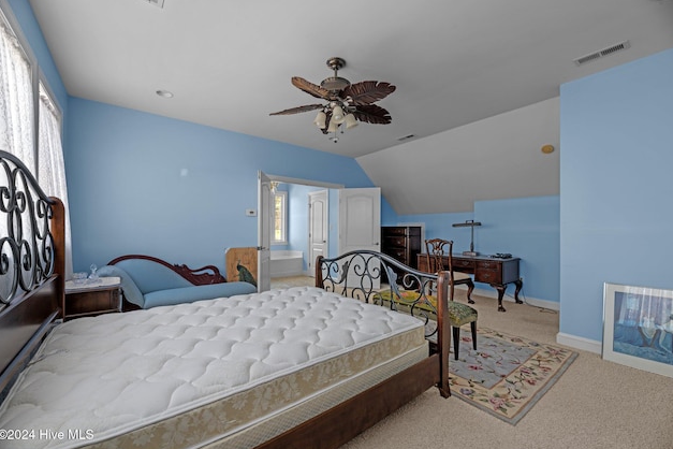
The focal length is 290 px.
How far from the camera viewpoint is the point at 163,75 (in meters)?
2.86

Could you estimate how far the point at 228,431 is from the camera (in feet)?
3.60

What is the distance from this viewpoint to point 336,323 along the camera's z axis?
180cm

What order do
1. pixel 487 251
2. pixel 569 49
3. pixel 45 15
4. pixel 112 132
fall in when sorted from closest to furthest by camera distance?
pixel 45 15
pixel 569 49
pixel 112 132
pixel 487 251

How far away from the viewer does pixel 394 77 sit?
112 inches

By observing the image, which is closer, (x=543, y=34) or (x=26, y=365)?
(x=26, y=365)

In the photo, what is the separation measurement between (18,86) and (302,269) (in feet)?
20.4

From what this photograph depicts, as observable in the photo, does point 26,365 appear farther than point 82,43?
No

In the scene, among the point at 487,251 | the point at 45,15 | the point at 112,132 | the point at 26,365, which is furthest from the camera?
the point at 487,251

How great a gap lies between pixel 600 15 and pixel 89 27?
12.1 feet

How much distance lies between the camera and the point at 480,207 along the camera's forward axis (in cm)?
533

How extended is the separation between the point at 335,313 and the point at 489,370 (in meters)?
1.55

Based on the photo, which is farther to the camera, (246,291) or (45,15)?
(246,291)

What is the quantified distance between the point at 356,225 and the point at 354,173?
1.11 meters

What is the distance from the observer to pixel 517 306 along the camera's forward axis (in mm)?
4548

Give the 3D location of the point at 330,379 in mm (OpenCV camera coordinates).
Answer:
(-32, 764, 1420)

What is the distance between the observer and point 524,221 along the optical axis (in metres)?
4.77

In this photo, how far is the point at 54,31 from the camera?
2206mm

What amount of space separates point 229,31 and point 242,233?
2884mm

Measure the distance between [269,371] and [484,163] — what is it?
4.56 metres

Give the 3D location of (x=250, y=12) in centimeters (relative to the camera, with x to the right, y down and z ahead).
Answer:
(-59, -145, 199)

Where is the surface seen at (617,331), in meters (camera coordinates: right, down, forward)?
(2.58, 0.98, 2.62)

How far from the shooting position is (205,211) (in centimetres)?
419
